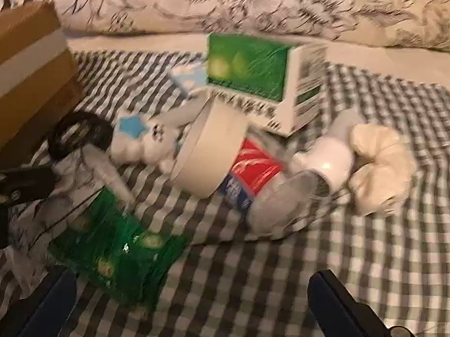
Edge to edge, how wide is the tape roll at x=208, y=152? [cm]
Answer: 3.9
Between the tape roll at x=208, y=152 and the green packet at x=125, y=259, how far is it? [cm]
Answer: 10.0
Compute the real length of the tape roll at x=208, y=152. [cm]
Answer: 7.3
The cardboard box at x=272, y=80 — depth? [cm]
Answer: 23.0
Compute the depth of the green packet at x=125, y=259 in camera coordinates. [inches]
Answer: 8.5
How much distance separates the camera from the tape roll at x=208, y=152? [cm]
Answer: 21.1
